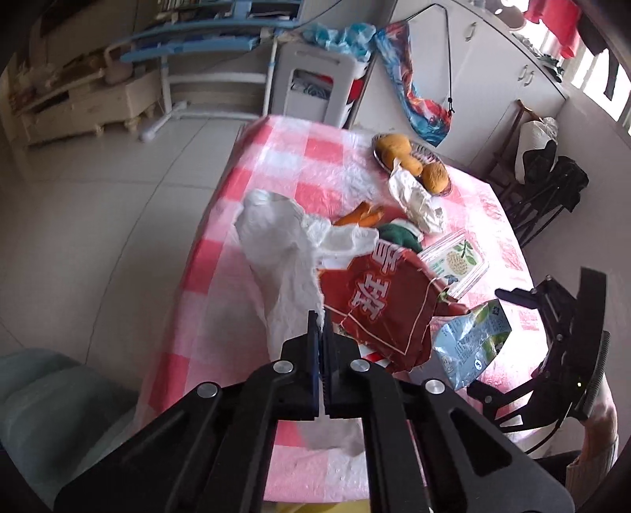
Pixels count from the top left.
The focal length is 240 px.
Pixel (463, 195) or pixel (187, 180): which one is farther away from the camera?
Pixel (187, 180).
Pixel (482, 115) or pixel (123, 176): which one is farther away from the camera?
Pixel (482, 115).
Pixel (328, 149) or pixel (409, 297): which one is farther away from the camera?
Pixel (328, 149).
Depth estimate for pixel (134, 320), please.
51.9 cm.
Roughly how far is pixel (123, 176) from pixel (409, 297) in the actual scene?
114.2 cm.
